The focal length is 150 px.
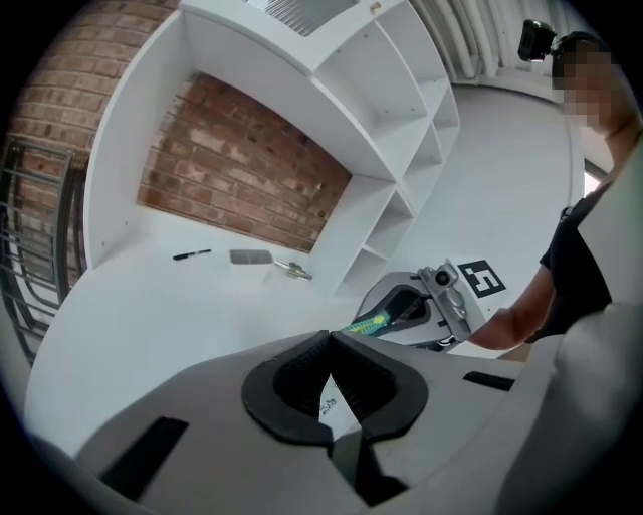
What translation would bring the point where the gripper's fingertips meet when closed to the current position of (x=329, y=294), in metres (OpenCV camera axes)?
(0.006, 0.095, 0.473)

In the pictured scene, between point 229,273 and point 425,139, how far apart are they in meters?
0.921

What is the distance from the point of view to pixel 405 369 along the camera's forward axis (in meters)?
0.053

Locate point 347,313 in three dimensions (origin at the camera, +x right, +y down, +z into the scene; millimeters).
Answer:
(84, 223, 569)

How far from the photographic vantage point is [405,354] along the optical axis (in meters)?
0.066

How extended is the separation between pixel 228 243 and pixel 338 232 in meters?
0.420

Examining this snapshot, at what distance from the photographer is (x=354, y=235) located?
1.827 ft

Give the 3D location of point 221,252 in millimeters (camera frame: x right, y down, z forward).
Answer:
(-367, -11, 476)

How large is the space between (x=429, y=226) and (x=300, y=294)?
0.793 m

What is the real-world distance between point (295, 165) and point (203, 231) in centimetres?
42.5

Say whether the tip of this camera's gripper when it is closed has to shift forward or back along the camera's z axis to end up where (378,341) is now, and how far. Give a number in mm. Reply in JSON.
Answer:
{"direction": "back", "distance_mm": 22}

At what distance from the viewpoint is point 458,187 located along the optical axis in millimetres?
676

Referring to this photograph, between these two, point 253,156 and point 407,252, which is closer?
point 253,156

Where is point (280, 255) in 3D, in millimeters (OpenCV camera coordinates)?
(-191, -1, 634)

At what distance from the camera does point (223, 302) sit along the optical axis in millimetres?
310

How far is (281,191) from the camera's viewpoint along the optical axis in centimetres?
58.4

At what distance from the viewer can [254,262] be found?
1.361 ft

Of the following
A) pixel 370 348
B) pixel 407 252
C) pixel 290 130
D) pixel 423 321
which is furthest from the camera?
pixel 407 252

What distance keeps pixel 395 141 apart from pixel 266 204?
569 millimetres

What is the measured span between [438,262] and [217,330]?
0.956m

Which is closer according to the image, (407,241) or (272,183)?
(272,183)

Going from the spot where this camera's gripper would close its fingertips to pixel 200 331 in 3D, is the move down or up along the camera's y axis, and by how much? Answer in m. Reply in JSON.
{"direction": "down", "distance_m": 0.086}

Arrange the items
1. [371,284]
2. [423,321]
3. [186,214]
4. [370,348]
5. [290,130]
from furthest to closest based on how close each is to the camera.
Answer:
[371,284], [290,130], [186,214], [423,321], [370,348]

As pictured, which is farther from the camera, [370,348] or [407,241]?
[407,241]

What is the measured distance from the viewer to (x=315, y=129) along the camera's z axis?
38.8cm

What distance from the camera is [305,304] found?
490 mm

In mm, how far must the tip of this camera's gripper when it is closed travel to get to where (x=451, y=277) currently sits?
147
